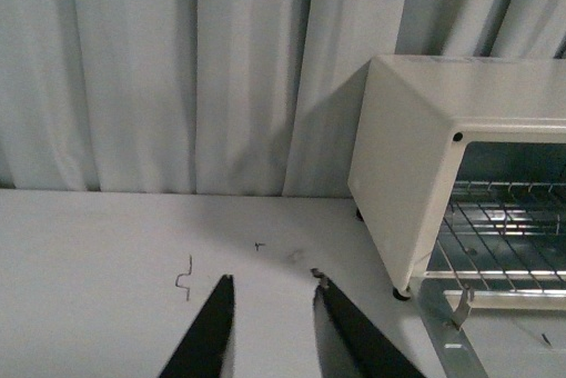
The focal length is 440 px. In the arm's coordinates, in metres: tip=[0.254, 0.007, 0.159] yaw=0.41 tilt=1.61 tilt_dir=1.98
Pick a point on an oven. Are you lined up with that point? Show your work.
Oven: pixel (427, 145)
Going straight down, the gripper lands: below the image
Offset right in the image: about 0.159 m
Offset up in the image: about 0.251 m
Image right, in the arm's axes = (cos(yaw), sin(yaw)) = (cos(0.41), sin(0.41)) = (0.917, 0.399)
Image up, in the arm's axes = (-sin(yaw), cos(yaw)) = (-0.399, 0.917)
Move = offset right * image right + offset up * image up = 0.159 * (0.917, 0.399) + 0.251 * (-0.399, 0.917) = (0.046, 0.294) m
Target = tip + move = (0.254, 0.007) + (0.046, 0.294) = (0.300, 0.301) m
Distance to move = sqrt(0.046^2 + 0.294^2) = 0.298 m
Lined up (within 0.02 m)? 0.298 >= 0.02, so no
